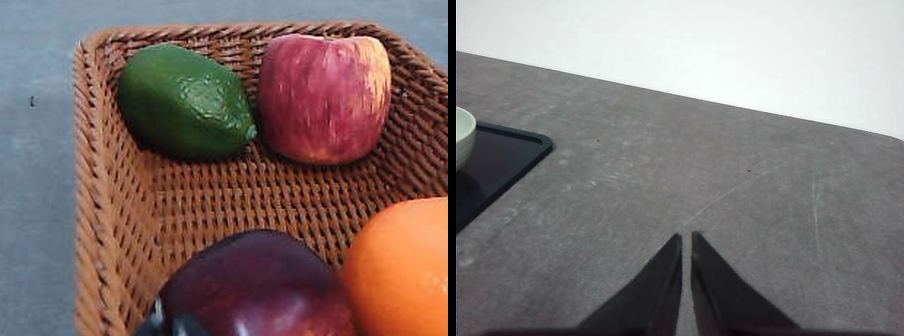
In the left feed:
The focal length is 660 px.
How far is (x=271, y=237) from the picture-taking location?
0.749ft

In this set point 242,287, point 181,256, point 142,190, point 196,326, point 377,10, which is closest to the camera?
point 196,326

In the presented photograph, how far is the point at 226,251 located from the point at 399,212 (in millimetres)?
71

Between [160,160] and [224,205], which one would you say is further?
[160,160]

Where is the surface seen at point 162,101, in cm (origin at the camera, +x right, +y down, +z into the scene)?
(-3.2, -3.5, 34.8)

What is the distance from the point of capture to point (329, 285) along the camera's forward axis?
0.21m

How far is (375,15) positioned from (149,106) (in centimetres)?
35.0

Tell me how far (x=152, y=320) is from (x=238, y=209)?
8.56 inches

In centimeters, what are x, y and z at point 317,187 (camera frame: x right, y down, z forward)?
(5.0, 1.1, 35.9)

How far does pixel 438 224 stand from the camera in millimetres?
235

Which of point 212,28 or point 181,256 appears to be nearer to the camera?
point 181,256

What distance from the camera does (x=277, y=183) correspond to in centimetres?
36.1

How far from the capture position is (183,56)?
0.36m

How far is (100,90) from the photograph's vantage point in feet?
1.08

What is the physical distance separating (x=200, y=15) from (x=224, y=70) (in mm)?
267

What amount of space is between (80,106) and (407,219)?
0.521 feet

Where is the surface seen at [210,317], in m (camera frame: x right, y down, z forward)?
(-0.004, 0.045, 0.197)

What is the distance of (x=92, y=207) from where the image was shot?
0.791 feet

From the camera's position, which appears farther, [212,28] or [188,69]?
[212,28]

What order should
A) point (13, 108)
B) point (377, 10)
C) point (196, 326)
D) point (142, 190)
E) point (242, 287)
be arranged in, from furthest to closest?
point (377, 10)
point (13, 108)
point (142, 190)
point (242, 287)
point (196, 326)

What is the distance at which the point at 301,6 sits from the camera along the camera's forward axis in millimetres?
645

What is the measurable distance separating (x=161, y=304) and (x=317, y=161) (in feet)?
0.54

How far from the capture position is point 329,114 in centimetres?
33.7
